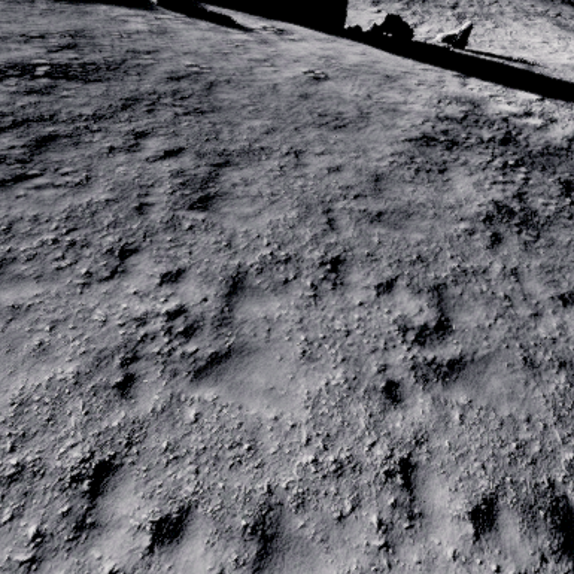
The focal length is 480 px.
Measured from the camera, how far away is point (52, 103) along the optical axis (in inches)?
442

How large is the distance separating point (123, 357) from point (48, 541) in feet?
8.39

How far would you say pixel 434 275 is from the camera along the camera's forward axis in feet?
33.8

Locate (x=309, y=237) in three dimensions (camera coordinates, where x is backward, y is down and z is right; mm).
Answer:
(-10129, -1064, 412)

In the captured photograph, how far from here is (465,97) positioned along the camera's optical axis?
1916 centimetres

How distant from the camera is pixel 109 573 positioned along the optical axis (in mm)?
5203

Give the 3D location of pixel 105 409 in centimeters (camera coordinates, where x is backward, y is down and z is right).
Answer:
(-643, 167, -253)

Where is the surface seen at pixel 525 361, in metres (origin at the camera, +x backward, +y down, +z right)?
(-9.20, 1.28, 4.16)

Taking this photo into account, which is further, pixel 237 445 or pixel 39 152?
pixel 39 152

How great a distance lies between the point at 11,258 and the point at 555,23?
64.5 meters

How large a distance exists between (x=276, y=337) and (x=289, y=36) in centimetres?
1683

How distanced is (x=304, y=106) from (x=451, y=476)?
36.6 feet

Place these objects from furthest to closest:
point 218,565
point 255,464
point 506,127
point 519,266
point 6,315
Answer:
point 506,127, point 519,266, point 6,315, point 255,464, point 218,565

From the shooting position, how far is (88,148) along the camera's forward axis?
34.0ft

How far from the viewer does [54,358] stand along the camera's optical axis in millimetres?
6723

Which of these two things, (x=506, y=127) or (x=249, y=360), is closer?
(x=249, y=360)

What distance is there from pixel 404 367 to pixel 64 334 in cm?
553

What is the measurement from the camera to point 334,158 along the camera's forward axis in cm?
1271

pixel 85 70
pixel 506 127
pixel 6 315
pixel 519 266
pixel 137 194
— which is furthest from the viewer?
pixel 506 127

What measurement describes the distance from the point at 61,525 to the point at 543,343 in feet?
28.3

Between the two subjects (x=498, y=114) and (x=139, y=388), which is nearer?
(x=139, y=388)

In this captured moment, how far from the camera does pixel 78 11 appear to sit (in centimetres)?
1592

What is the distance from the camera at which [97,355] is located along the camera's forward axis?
695 cm
